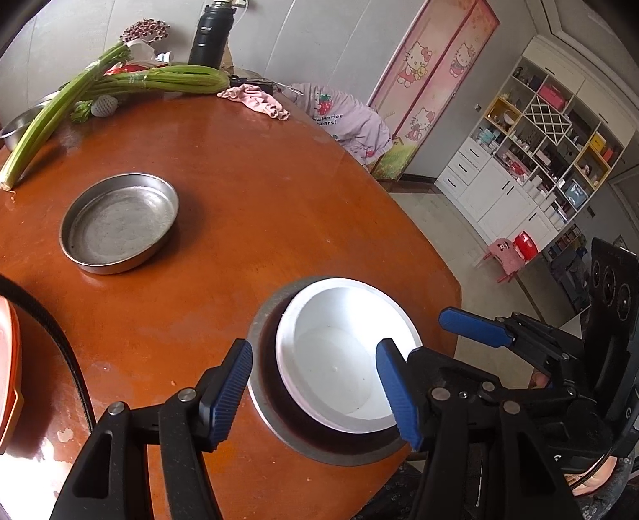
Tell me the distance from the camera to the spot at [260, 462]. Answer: 0.135 m
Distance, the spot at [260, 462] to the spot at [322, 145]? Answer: 0.526 m
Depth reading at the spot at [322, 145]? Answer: 0.498 m
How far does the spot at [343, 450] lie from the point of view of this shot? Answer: 0.124 m
